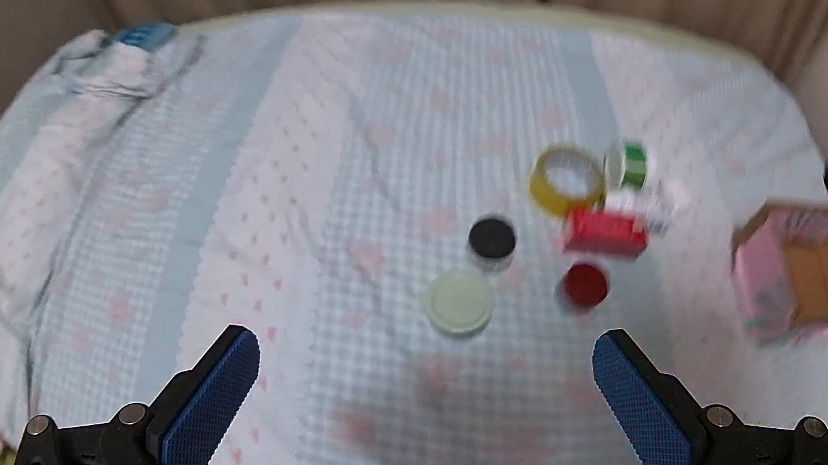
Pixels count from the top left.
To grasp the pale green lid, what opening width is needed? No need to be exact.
0.07 meters
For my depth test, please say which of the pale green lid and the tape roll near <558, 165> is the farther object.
the tape roll
